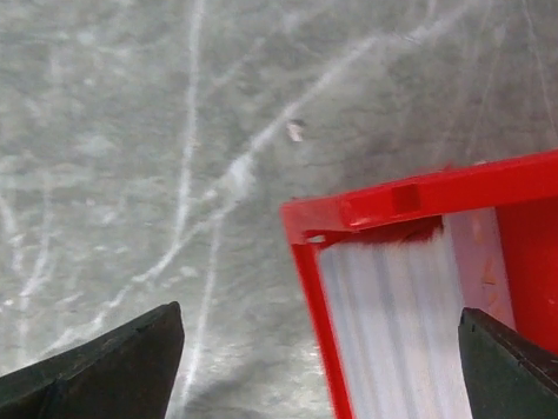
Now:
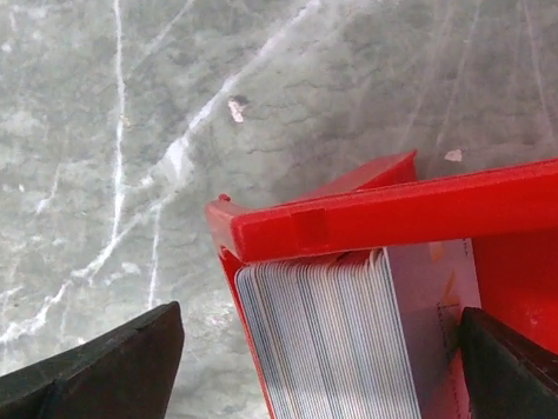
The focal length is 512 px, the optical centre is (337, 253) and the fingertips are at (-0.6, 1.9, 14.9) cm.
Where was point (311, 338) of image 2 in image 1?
[384, 304]
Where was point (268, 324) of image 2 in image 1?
[347, 294]
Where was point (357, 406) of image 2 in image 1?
[420, 362]
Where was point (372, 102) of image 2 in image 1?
[412, 124]
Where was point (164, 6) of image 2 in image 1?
[235, 47]
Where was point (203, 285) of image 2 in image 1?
[256, 284]
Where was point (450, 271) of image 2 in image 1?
[487, 255]
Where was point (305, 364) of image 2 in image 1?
[377, 328]
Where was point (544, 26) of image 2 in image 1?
[550, 63]
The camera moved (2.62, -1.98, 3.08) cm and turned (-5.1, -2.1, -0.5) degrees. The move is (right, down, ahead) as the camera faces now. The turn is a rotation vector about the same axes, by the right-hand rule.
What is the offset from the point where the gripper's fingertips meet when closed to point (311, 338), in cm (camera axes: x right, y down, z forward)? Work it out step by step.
Same point in image 1: (384, 304)
Lens distortion: small
Without the rotation = (384, 304) rotated by (5.1, 2.1, 0.5) degrees = (402, 259)
Parallax in x = 402 - 311 = 91 px
Pixels from centre = 402 - 337 = 65 px
Depth = (focal length * move right - pixels from centre * move ahead) / parallax = (512 * 2.62 - 65 * 3.08) / 91 = (1341.44 - 200.2) / 91 = 1141.24 / 91 = 12.5 cm
Right of the camera = (x - centre x) * depth / focal length = (311 - 337) * 12.5 / 512 = -0.6 cm
Down from the camera = (y - centre y) * depth / focal length = (338 - 253) * 12.5 / 512 = 2.1 cm
From the fingertips = (right, down, depth) - fingertips = (-0.6, 2.1, 12.5) - (-0.6, 1.9, 14.9) = (0.0, 0.2, -2.4) cm
Is that point where the fingertips would close? maybe
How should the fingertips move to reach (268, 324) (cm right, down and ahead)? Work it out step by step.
Same point in image 1: (347, 294)
Lens distortion: small
Without the rotation = (347, 294) rotated by (5.1, 2.1, 0.5) degrees = (366, 249)
Parallax in x = 366 - 268 = 98 px
Pixels from centre = 366 - 337 = 29 px
Depth = (focal length * move right - pixels from centre * move ahead) / parallax = (512 * 2.62 - 29 * 3.08) / 98 = (1341.44 - 89.32) / 98 = 1252.12 / 98 = 12.8 cm
Right of the camera = (x - centre x) * depth / focal length = (268 - 337) * 12.8 / 512 = -1.7 cm
Down from the camera = (y - centre y) * depth / focal length = (324 - 253) * 12.8 / 512 = 1.8 cm
From the fingertips = (right, down, depth) - fingertips = (-1.7, 1.8, 12.8) - (-0.6, 1.9, 14.9) = (-1.1, -0.1, -2.1) cm
Is that point where the fingertips would close? maybe
